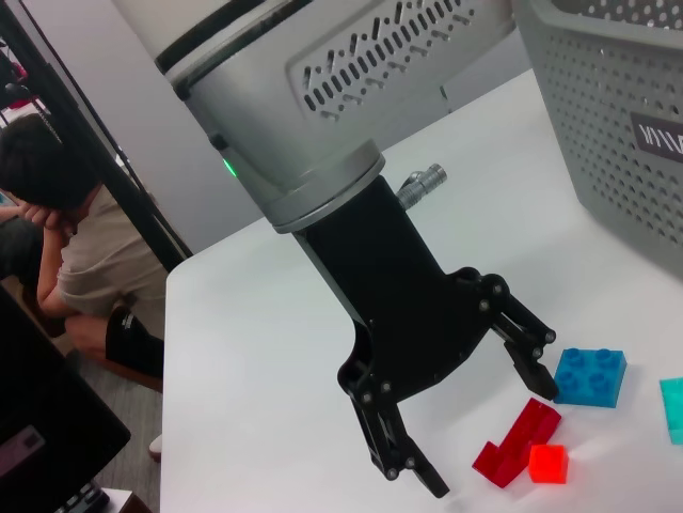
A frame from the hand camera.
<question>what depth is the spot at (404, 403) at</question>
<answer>Roughly 39.4 cm.</answer>
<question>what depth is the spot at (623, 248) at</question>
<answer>Roughly 41.6 cm.</answer>
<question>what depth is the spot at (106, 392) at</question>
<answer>Roughly 210.8 cm.</answer>
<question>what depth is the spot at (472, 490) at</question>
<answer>Roughly 32.5 cm.</answer>
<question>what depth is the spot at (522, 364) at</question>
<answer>Roughly 32.1 cm.</answer>
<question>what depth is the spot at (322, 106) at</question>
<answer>Roughly 22.2 cm.</answer>
